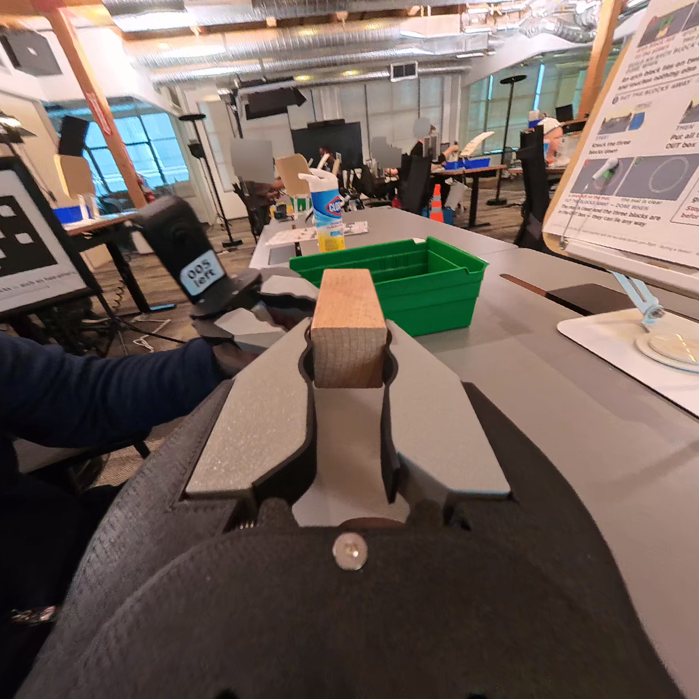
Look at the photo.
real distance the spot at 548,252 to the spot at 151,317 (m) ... 3.16
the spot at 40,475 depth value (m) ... 0.43
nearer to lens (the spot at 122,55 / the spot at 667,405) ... spot at 667,405
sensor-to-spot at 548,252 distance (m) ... 1.33
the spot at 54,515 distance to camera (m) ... 0.34
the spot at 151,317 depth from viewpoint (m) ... 2.80
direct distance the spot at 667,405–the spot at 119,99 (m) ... 7.38
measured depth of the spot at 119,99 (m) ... 4.82
